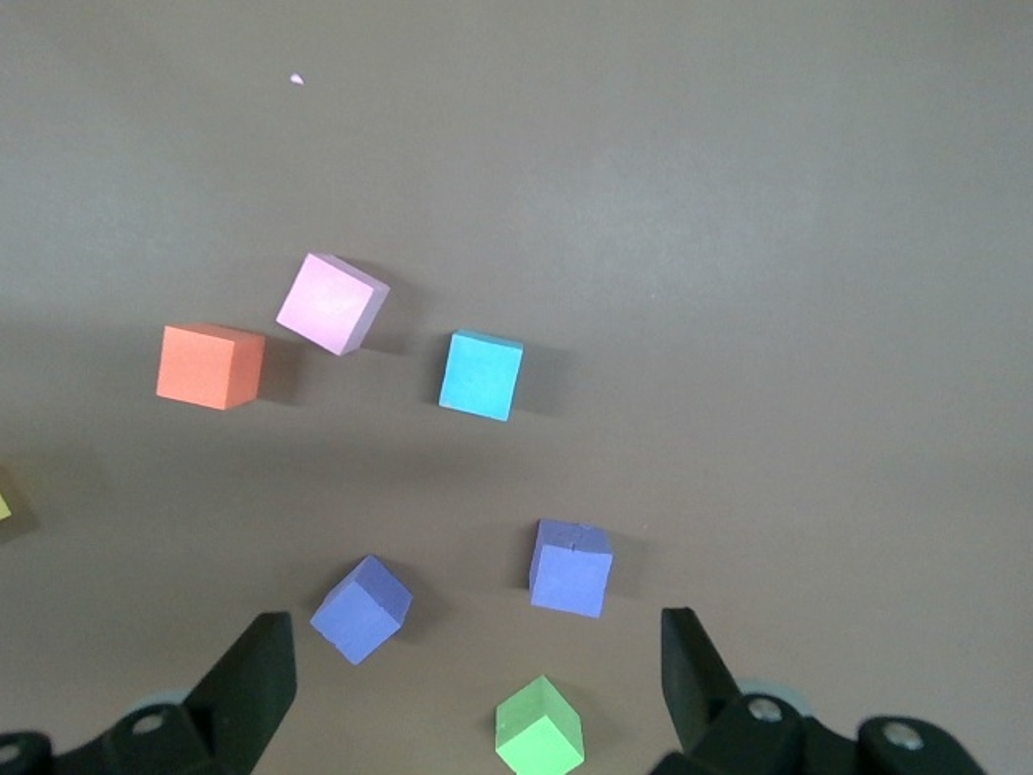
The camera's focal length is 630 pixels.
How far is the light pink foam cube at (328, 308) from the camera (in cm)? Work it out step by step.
Actual span ≈ 6.8 cm
Endpoints: (311, 341), (351, 267)
Apparent span = √((351 − 311)² + (341 − 267)²) = 84 px
Distance from the camera = focal length × actual span / apparent span = 630 × 6.8 / 84 = 51.0 cm
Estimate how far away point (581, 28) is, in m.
0.520
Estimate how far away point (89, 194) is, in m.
0.553
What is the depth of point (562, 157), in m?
0.538
